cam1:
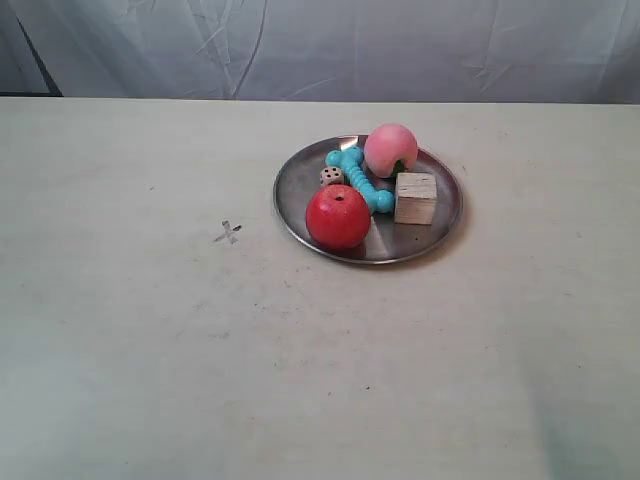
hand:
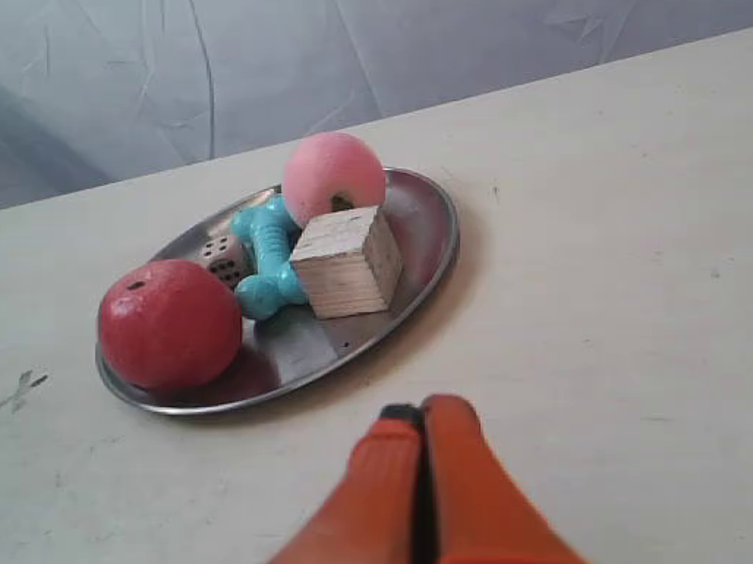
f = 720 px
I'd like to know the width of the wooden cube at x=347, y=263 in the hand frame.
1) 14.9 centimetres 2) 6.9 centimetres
2
